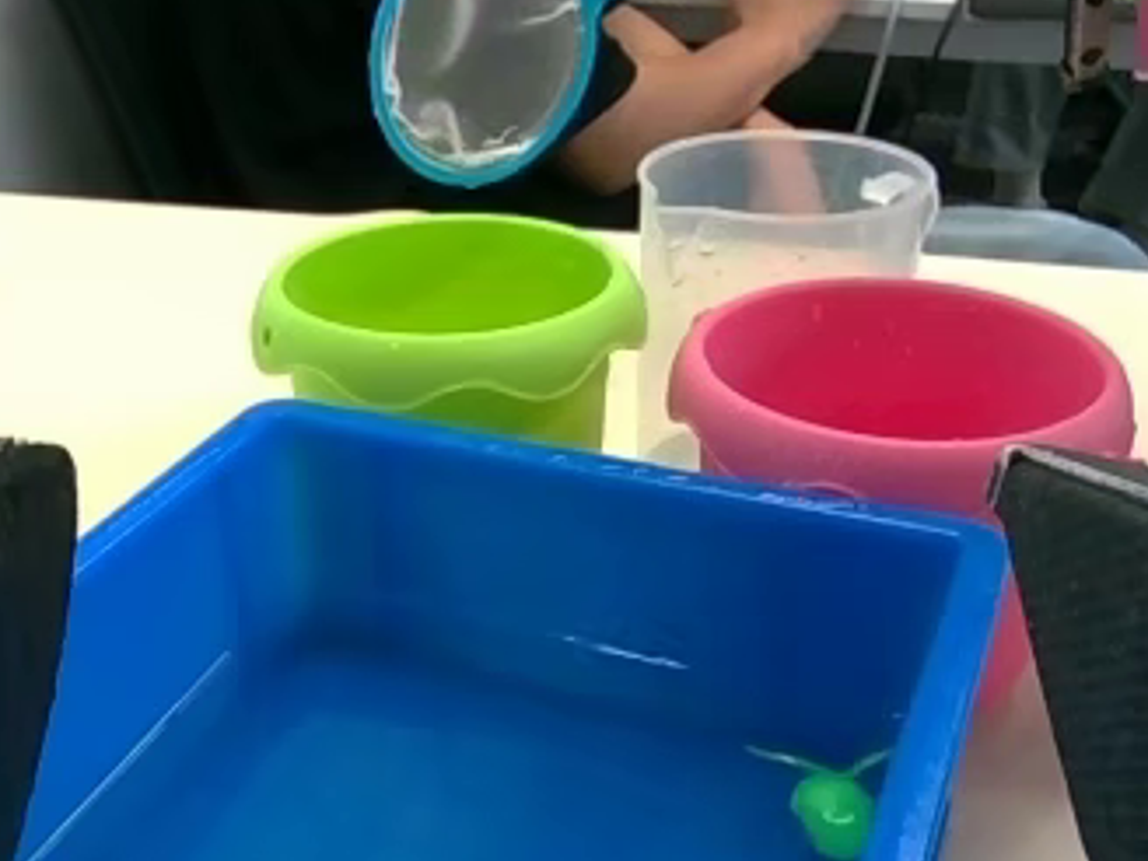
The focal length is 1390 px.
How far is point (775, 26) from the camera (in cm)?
107.2
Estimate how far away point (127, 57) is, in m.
0.934
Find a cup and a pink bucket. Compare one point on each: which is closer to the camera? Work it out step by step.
Cup: pixel (467, 351), depth: about 37.6 cm
Pink bucket: pixel (855, 386), depth: about 41.4 cm
Comparison: 37.6 < 41.4
Closer: cup
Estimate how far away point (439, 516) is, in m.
0.361
